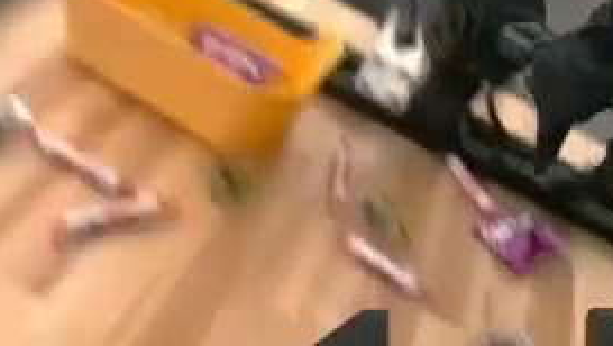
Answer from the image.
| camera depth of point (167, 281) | 49.4 cm |
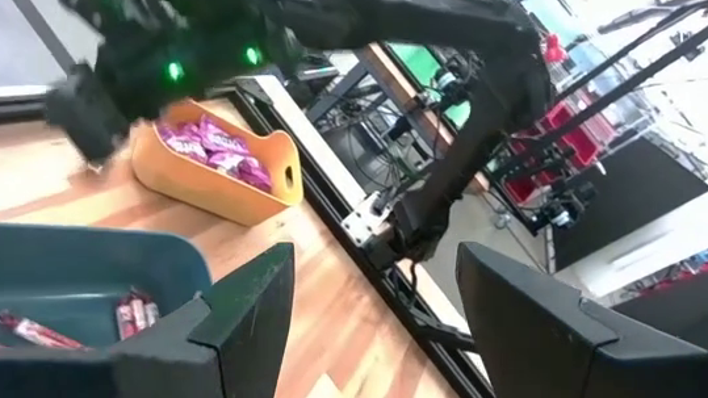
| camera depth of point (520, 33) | 39.6 cm |
